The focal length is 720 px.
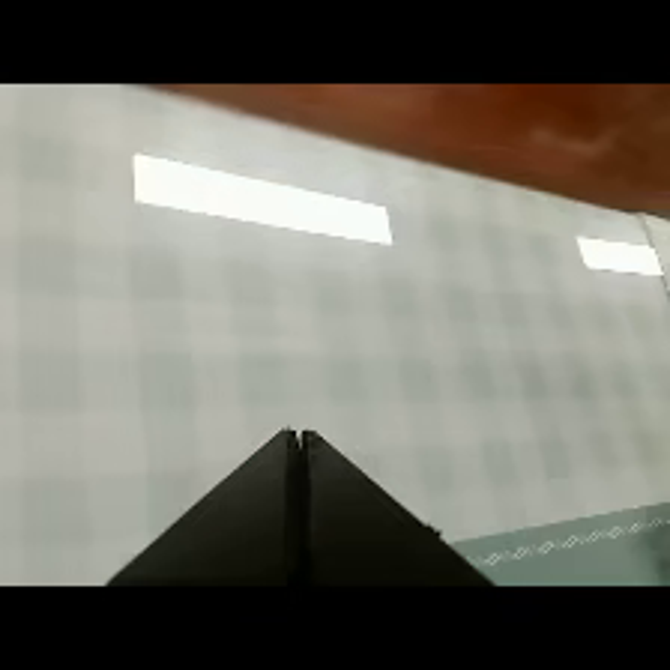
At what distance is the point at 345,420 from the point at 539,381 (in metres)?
0.246

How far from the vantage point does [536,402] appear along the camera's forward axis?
691 mm

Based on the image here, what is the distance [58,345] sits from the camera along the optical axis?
45.8 cm

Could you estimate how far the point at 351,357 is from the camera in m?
0.586

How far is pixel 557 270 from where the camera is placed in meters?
0.793

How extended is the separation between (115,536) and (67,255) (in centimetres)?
18.9

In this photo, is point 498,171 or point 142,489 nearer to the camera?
point 142,489

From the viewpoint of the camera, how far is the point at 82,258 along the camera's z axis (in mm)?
489

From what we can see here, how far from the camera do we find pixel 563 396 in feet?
2.350

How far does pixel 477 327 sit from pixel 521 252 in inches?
5.35

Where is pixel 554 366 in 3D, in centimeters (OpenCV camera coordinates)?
(24.5, 2.0, 72.7)

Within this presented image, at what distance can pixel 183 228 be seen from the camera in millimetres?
543

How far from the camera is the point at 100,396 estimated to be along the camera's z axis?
46.1cm

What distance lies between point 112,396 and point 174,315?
0.078 metres

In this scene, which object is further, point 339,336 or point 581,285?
point 581,285

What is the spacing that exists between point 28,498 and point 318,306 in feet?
0.883

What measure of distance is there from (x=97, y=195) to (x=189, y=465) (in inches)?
7.99

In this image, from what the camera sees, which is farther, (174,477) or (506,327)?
(506,327)

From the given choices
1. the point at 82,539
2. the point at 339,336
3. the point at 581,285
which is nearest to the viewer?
the point at 82,539

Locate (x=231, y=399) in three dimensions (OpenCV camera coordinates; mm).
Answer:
(-57, 38, 512)

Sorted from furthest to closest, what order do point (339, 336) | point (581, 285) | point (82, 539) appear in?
1. point (581, 285)
2. point (339, 336)
3. point (82, 539)

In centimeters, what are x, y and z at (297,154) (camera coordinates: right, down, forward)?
(-1.3, -17.1, 63.9)

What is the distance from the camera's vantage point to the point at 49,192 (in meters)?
0.493
